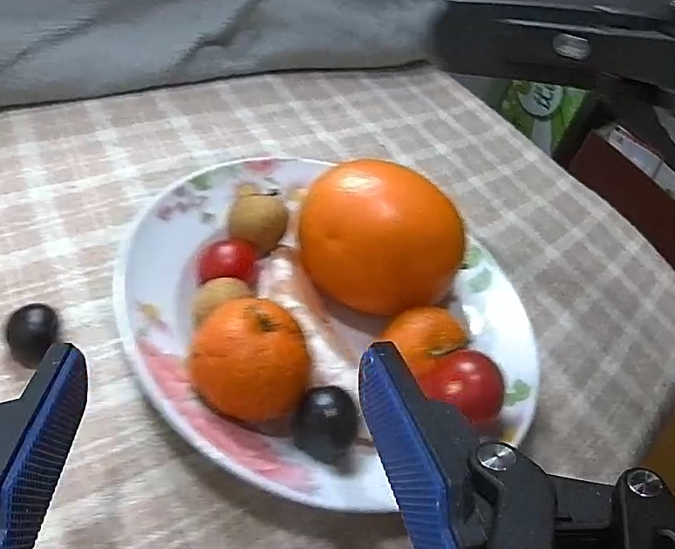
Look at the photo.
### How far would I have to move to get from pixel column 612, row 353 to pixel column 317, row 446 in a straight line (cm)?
Straight line: 22.3 cm.

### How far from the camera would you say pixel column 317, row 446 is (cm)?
Somewhere near 16.8 cm.

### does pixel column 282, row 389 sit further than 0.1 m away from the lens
yes

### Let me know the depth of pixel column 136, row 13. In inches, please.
12.0 in or so.

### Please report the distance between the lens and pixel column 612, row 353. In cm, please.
Close to 30.2 cm.

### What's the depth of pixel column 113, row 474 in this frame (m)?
About 0.163 m from the camera.

